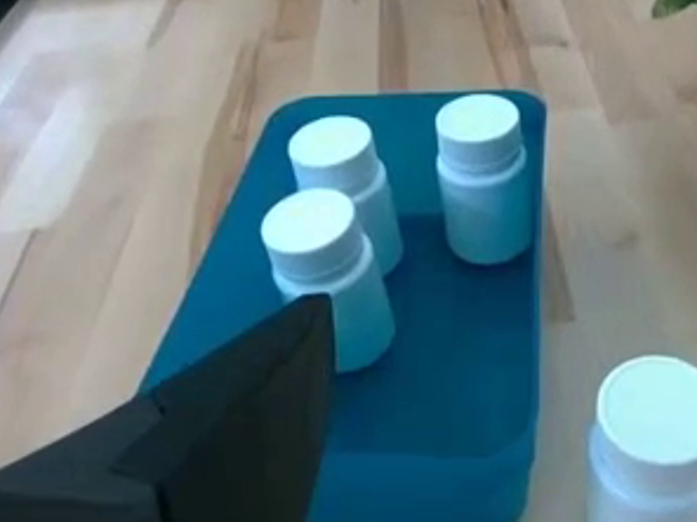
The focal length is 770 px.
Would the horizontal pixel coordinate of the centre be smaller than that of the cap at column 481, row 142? yes
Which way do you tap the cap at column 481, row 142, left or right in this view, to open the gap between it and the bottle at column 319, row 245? right
